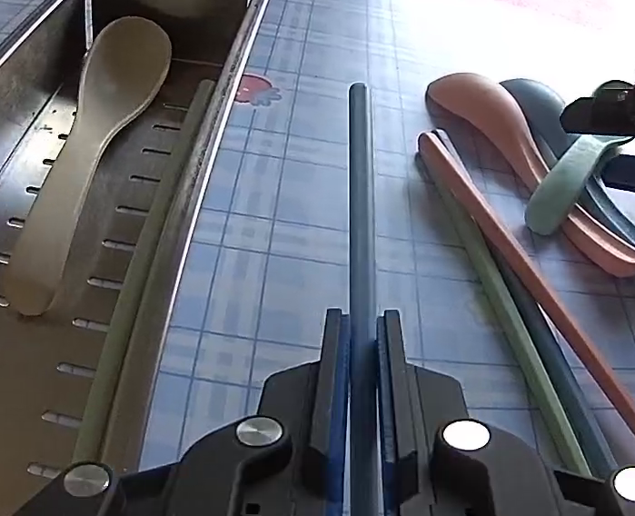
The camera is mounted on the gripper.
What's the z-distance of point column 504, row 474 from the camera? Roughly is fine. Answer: 7 cm from the camera.
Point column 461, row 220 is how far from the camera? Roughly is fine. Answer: Estimated at 21 cm.
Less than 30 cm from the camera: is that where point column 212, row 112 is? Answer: yep
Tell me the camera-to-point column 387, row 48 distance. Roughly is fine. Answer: Point column 387, row 48 sits about 29 cm away.
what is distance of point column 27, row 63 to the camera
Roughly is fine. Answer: It's roughly 19 cm from the lens.
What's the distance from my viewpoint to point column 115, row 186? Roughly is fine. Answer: About 19 cm.
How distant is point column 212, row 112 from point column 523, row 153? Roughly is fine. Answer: Somewhere around 14 cm.
